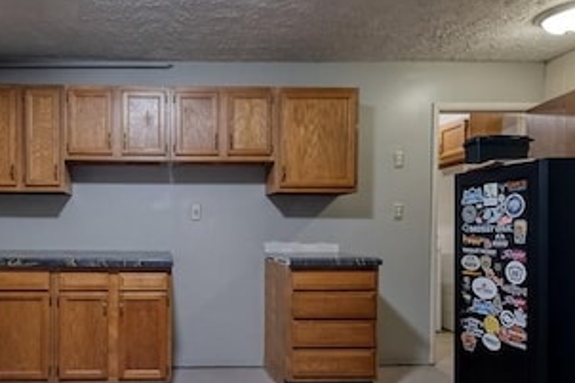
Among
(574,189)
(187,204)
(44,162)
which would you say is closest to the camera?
(574,189)

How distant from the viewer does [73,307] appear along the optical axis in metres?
2.87

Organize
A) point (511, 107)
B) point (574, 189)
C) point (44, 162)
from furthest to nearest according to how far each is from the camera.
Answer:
point (511, 107) > point (44, 162) > point (574, 189)

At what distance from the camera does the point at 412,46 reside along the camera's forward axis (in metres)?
4.09

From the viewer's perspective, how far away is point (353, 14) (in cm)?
339

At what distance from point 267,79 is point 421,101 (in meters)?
1.33

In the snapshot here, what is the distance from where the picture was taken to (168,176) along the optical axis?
379 cm

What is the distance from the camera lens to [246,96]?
3.69 metres

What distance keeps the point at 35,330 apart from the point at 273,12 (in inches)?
104

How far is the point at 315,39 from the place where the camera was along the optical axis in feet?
12.2

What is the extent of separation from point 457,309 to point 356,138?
1.58m

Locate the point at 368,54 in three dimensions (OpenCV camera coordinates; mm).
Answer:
(560, -1077, 4164)

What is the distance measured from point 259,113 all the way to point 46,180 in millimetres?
1722

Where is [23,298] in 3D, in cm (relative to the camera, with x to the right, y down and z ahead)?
(-180, 72, 276)

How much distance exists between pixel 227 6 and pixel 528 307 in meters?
2.32

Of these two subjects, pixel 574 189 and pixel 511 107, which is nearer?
pixel 574 189

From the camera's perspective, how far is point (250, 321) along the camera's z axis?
3.84m

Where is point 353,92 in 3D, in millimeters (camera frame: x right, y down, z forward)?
(423, -734, 3891)

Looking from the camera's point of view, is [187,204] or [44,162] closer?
[44,162]

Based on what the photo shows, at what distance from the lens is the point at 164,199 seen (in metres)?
3.77

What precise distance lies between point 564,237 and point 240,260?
7.30 ft

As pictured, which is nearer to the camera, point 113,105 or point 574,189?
point 574,189

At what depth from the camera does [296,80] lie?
4147 millimetres
